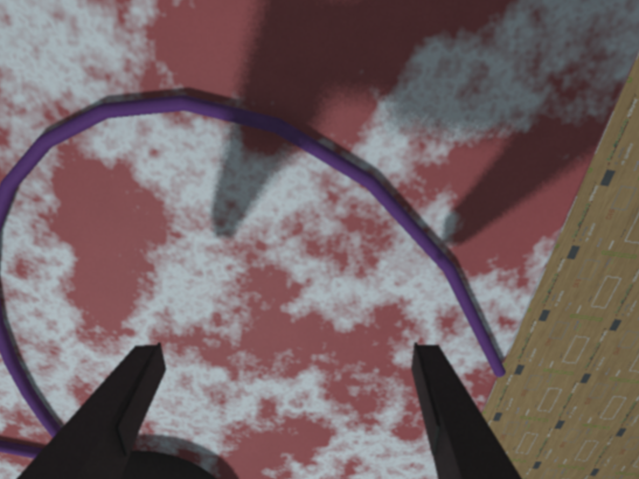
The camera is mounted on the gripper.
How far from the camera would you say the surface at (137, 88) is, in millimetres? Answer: Close to 117 mm.
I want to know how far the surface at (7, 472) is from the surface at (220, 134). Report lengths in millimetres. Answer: 194 mm
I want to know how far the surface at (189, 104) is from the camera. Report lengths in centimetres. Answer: Maybe 11.4 cm.
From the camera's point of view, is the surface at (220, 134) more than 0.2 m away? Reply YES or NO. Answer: NO
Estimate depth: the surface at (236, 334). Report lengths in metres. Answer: It's roughly 0.157 m from the lens.
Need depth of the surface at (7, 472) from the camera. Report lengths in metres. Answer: The surface at (7, 472) sits about 0.201 m away.
